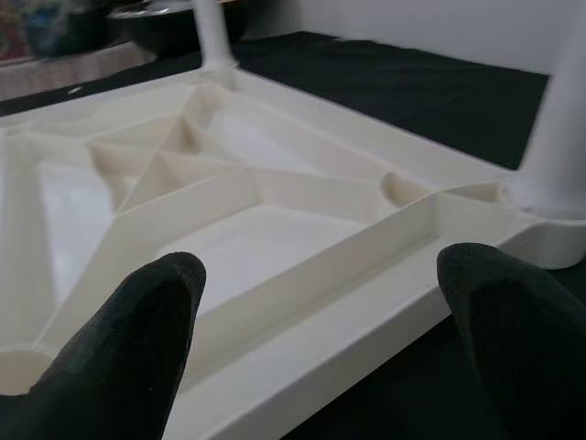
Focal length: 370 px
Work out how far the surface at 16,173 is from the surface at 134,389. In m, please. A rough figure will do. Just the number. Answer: 0.37
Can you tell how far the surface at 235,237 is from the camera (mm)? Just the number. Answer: 258
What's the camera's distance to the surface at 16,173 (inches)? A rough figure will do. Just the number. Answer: 13
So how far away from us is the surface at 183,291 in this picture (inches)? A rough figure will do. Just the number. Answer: 3
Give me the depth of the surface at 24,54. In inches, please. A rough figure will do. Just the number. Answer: 36
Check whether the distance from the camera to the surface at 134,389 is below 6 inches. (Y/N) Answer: Y.
